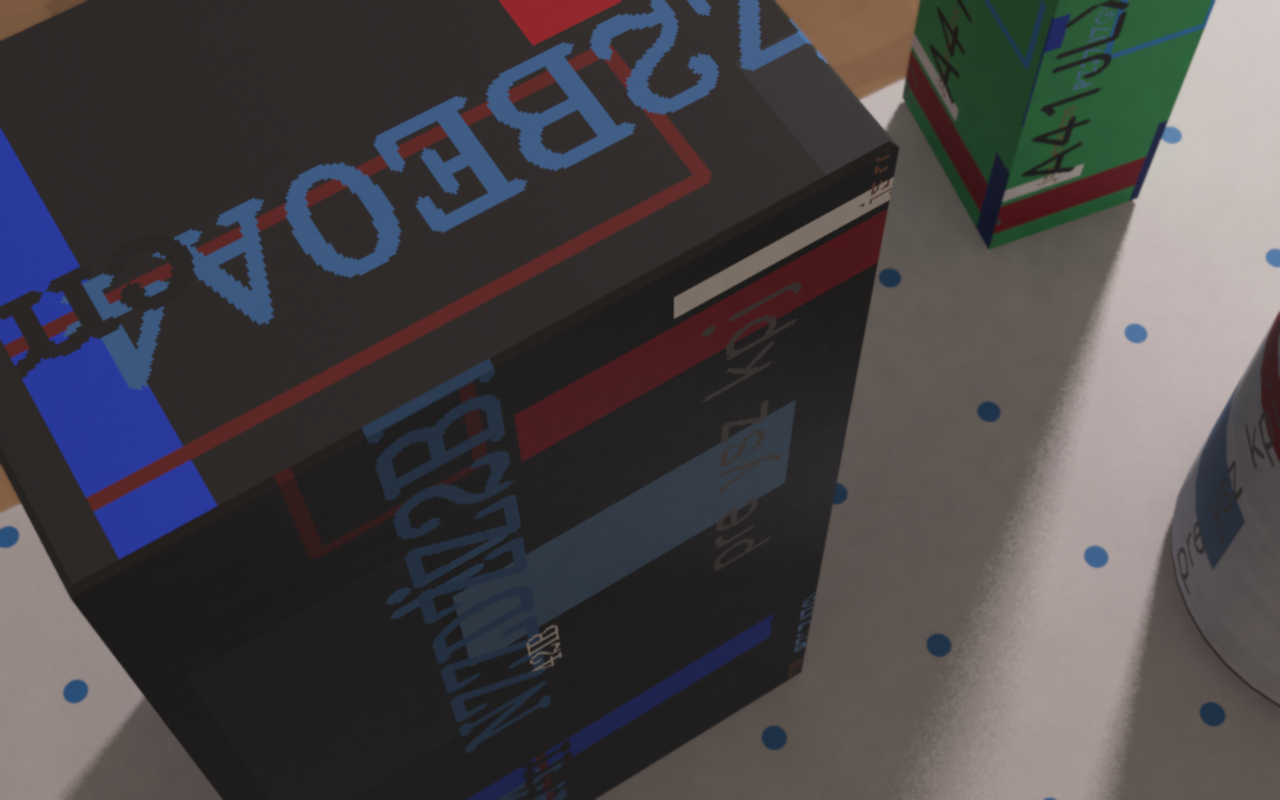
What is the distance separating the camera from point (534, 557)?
22.5 cm

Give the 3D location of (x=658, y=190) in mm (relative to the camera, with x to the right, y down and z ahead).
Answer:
(2, -21, 191)

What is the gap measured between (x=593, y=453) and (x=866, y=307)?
0.038 metres

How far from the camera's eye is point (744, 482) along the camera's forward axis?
0.803 ft

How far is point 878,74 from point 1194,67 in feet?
2.859

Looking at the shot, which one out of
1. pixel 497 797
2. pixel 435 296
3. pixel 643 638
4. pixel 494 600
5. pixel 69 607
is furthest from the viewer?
pixel 69 607

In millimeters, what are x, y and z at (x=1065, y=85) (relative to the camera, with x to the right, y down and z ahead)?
(76, -56, 333)

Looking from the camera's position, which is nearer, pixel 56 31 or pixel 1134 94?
pixel 56 31

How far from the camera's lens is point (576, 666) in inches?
10.43

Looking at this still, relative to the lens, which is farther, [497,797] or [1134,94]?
[1134,94]

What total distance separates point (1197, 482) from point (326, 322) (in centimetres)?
19.3

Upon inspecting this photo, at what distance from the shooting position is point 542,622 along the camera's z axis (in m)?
0.244

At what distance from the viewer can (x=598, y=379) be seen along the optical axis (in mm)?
197

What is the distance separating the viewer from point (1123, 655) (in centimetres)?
33.7

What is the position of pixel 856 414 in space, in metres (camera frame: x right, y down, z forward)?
(0.042, 0.003, 0.361)

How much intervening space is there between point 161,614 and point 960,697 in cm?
18.6

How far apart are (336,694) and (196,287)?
6.1 cm

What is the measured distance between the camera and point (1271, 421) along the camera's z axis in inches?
11.25

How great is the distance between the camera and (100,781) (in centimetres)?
32.9

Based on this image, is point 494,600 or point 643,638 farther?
point 643,638

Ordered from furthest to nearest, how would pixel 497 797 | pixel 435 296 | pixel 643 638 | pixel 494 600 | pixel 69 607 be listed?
pixel 69 607
pixel 497 797
pixel 643 638
pixel 494 600
pixel 435 296

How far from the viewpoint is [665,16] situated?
0.659 ft
